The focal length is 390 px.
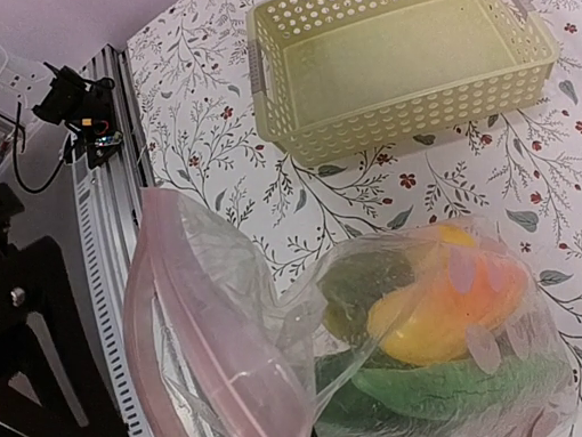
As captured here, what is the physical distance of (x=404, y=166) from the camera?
14.95 inches

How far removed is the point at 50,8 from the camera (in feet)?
1.913

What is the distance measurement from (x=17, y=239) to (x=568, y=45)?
933mm

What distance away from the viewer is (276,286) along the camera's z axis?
1.289 feet

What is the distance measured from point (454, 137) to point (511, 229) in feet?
0.362

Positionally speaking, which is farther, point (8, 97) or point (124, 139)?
point (8, 97)

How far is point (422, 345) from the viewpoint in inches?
8.15

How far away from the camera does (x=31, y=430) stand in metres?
0.085

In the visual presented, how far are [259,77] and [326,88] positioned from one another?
0.322 ft

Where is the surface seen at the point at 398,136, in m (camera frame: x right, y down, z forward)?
(0.108, -0.083, 0.376)

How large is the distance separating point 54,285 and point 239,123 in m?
0.395

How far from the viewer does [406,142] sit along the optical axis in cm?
38.6

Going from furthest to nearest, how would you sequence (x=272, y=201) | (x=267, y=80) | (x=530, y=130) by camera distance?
1. (x=272, y=201)
2. (x=267, y=80)
3. (x=530, y=130)

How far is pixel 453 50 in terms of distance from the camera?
394 millimetres

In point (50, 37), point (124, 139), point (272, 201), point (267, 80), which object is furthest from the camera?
point (50, 37)

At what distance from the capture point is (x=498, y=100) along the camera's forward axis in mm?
329

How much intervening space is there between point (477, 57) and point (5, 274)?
0.458 metres

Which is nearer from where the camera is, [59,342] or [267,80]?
[59,342]

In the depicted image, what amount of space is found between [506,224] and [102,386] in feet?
1.118

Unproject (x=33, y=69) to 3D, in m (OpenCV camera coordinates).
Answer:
(-0.355, -0.210, 0.431)

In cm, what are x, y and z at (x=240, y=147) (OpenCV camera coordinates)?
(-6.2, -8.7, 46.9)

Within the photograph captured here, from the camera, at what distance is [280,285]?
1.285 ft

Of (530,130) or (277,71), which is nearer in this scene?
(530,130)
